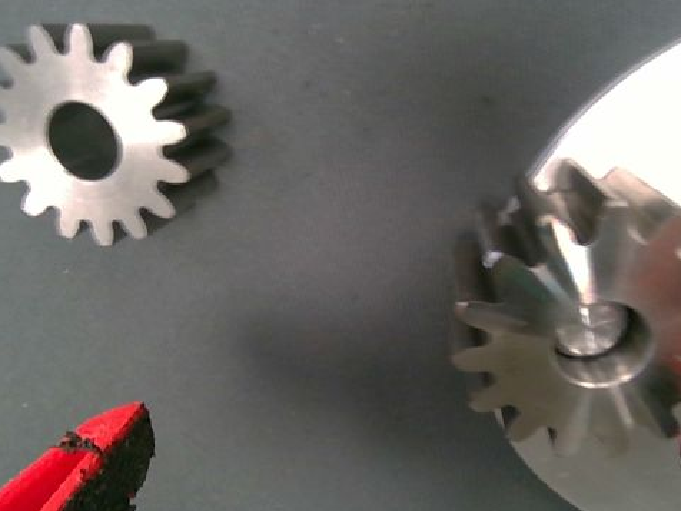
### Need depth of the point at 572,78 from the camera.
Around 0.108 m.

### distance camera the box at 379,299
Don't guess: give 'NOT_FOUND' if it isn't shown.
NOT_FOUND

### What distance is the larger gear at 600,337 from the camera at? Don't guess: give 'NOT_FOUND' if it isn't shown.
Close to 0.093 m.

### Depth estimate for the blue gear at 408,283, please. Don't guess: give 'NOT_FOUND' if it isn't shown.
NOT_FOUND

